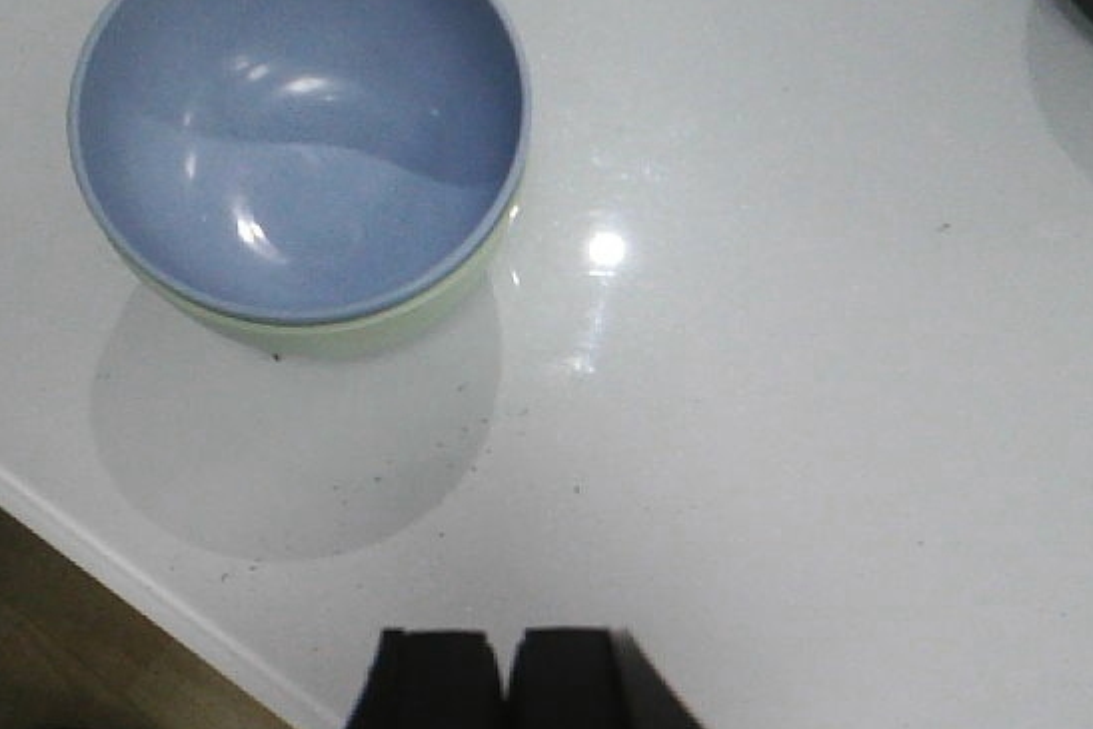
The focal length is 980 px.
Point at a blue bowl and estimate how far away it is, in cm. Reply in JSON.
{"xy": [300, 150], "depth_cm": 34.5}
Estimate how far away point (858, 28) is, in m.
0.396
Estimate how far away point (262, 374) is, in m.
0.339
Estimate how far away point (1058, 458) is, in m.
0.327
